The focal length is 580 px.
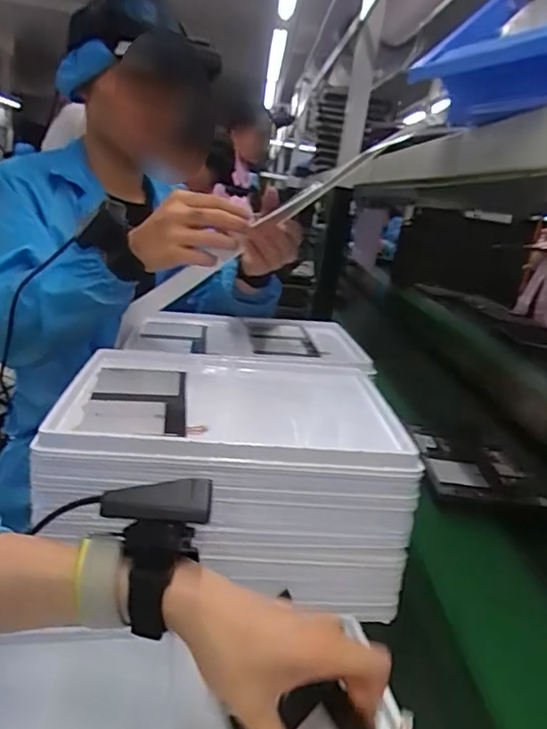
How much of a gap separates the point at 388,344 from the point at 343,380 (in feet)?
3.930

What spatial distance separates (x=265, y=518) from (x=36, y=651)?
209 mm

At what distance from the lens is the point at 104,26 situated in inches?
32.49

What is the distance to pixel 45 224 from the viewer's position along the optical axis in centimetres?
84.2

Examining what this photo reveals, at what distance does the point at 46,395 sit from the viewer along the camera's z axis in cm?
93.5

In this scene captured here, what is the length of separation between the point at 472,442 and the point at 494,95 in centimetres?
52.0

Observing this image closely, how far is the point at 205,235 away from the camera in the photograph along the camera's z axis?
0.668 meters

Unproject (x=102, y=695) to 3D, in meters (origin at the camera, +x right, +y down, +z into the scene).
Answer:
(-0.128, 0.248, 0.436)

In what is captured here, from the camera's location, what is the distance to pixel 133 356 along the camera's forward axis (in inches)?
26.97

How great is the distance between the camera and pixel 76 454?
472 millimetres

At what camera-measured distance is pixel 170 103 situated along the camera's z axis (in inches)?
34.96

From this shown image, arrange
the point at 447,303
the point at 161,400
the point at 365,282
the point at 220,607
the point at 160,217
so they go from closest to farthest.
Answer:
the point at 220,607 < the point at 161,400 < the point at 160,217 < the point at 447,303 < the point at 365,282

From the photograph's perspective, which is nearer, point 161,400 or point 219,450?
point 219,450

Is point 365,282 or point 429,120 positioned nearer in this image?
point 429,120

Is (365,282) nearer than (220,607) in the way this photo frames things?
No

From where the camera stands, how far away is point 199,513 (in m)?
0.369

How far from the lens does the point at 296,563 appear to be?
1.671 feet

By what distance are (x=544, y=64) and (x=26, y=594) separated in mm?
581

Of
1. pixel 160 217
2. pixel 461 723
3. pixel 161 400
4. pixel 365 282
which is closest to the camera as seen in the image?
pixel 461 723

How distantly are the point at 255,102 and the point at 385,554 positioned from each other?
213.9cm

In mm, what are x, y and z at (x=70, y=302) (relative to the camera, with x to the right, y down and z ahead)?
(-246, -75, 706)

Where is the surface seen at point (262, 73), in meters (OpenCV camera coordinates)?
(-0.039, -1.019, 2.040)

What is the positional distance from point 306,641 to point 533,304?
2498mm
